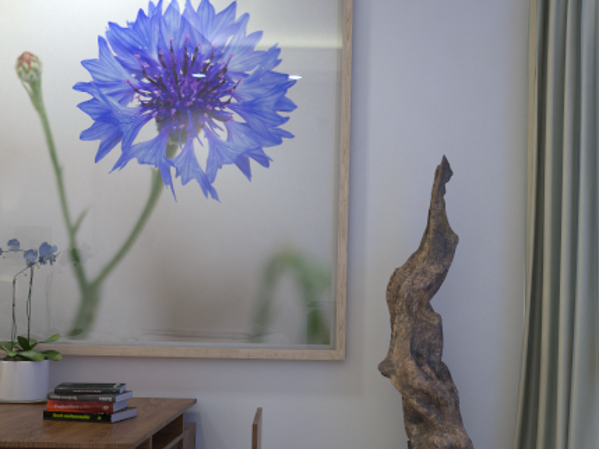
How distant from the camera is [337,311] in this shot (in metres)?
4.00

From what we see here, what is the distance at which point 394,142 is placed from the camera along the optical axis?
13.2ft

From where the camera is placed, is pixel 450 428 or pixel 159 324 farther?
pixel 159 324

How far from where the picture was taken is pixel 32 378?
3923mm

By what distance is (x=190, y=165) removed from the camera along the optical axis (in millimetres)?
4074

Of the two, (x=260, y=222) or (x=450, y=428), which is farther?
(x=260, y=222)

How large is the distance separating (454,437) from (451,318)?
436 mm

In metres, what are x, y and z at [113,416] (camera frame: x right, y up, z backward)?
(-0.51, -0.53, -3.52)

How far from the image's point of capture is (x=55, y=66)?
13.5 feet

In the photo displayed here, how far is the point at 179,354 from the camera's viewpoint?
405 cm

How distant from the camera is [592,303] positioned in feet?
12.2

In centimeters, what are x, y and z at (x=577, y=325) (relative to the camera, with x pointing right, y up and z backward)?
(84, -31, -370)

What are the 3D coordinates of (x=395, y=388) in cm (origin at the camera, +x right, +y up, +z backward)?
(31, -53, -401)

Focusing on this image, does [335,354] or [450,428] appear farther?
[335,354]

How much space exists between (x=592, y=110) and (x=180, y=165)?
4.40 ft

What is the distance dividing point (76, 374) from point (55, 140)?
77 cm

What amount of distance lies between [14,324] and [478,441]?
4.94ft

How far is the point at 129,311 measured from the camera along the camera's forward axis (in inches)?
161

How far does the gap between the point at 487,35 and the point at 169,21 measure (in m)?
1.05

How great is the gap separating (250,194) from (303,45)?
0.52 metres

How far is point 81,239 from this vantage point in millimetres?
4104
